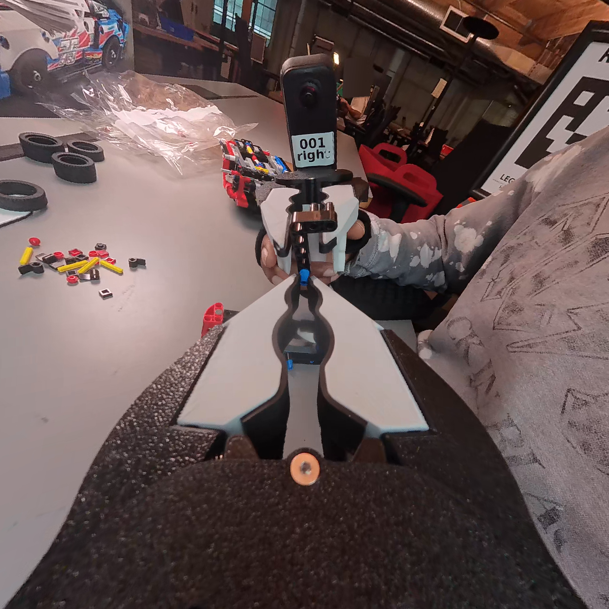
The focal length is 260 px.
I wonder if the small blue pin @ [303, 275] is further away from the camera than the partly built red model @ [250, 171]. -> No.
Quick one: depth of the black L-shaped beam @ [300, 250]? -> 13.8 cm.
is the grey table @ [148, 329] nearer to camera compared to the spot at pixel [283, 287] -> No.
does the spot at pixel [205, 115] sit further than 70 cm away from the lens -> No.
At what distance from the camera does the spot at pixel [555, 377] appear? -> 18.6 cm.
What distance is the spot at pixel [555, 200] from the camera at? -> 26.6 cm.
